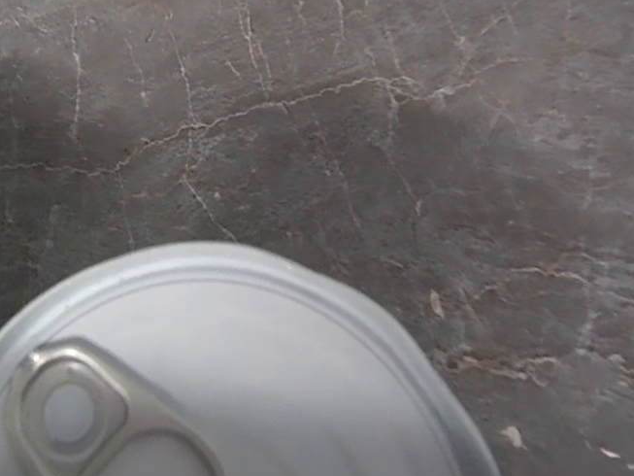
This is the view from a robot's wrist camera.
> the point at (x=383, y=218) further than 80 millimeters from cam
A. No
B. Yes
B. Yes
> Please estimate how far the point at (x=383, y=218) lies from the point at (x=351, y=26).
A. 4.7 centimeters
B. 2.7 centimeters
A. 4.7 centimeters
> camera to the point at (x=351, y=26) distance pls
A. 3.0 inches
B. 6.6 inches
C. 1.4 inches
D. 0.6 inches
B. 6.6 inches
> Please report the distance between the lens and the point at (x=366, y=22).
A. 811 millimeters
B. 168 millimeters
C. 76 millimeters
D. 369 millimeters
B. 168 millimeters
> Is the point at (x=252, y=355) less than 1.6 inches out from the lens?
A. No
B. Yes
A. No
